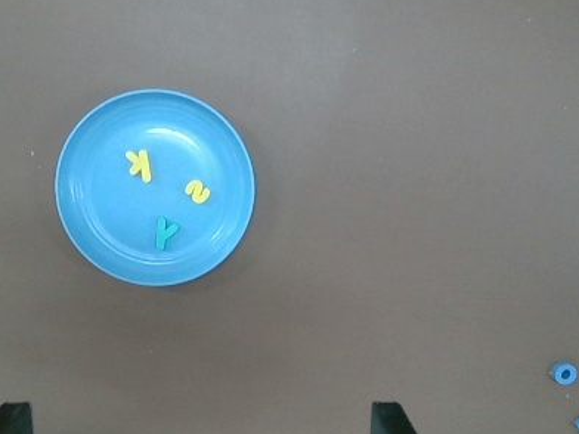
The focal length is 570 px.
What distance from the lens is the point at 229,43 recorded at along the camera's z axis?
0.576 metres

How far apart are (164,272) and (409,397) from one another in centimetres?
31.1

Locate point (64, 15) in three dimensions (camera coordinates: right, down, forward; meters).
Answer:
(-0.226, -0.203, 0.550)

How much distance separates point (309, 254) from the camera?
2.038ft

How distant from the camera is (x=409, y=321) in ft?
2.127

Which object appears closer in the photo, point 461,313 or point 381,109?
point 381,109

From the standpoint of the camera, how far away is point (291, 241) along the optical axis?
61.7cm

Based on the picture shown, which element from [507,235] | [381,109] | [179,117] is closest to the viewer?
[179,117]

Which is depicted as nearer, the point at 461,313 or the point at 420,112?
the point at 420,112

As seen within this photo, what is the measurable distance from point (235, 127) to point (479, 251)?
29.8 centimetres

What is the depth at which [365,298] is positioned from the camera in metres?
0.638

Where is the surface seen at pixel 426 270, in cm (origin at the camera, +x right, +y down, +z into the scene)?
(14.7, 5.8, 64.1)

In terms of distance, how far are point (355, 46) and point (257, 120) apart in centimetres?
12.6

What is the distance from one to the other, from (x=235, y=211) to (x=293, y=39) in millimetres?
187

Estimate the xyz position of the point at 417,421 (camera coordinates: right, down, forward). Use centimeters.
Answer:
(14.3, 23.1, 66.9)

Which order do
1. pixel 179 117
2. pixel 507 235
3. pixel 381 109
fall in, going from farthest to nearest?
pixel 507 235 > pixel 381 109 > pixel 179 117

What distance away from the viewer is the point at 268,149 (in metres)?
0.598

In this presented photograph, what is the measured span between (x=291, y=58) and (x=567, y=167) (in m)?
0.323

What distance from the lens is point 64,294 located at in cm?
59.4

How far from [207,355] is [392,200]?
261 mm

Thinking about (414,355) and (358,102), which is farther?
(414,355)

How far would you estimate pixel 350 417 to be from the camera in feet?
2.159

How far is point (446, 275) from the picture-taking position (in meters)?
0.645
